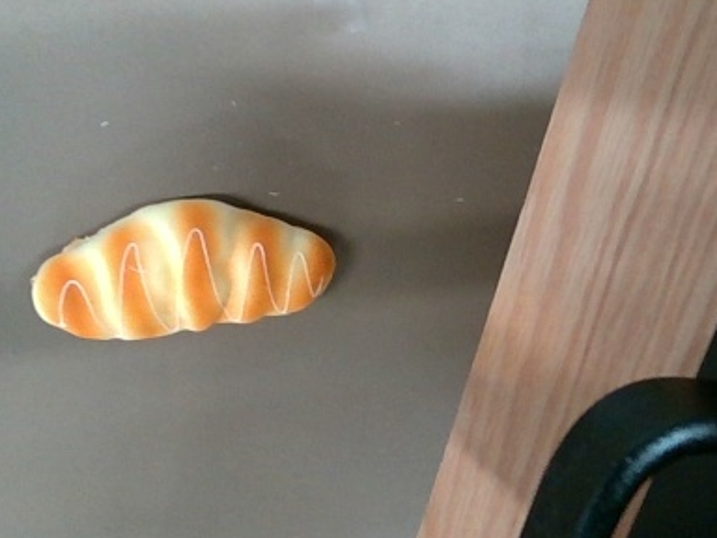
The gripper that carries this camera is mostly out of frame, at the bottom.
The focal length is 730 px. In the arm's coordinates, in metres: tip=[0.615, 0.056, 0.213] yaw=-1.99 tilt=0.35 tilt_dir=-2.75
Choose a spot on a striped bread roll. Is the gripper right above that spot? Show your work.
Striped bread roll: pixel (185, 269)
Where the gripper would land: (233, 255)
Offset right in the image ≈ -0.021 m
Offset up in the image ≈ -0.003 m
Image right, in the arm's axes = (cos(yaw), sin(yaw)) = (cos(-1.99), sin(-1.99)) = (-0.407, -0.913)
Image up, in the arm's axes = (-sin(yaw), cos(yaw)) = (0.913, -0.407)
Move = offset right * image right + offset up * image up = -0.021 * (-0.407, -0.913) + (-0.003) * (0.913, -0.407) = (0.006, 0.020) m
Target = tip + move = (0.615, 0.056) + (0.006, 0.020) = (0.621, 0.076) m
Length of the move = sqrt(0.006^2 + 0.020^2) = 0.021 m
Lined up (within 0.02 m)? 0.021 >= 0.02, so no
